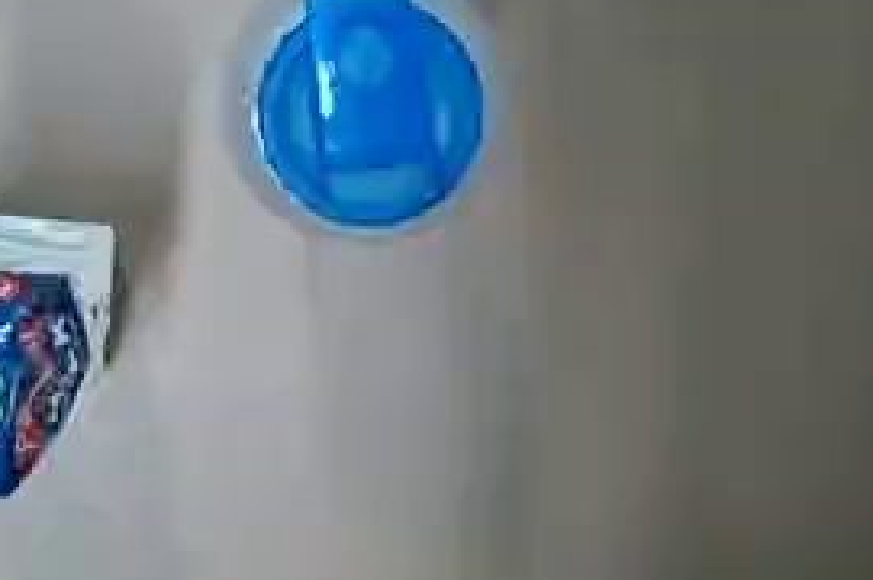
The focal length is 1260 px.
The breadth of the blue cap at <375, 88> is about 6.2 cm.
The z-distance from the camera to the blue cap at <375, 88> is 33.2 cm.
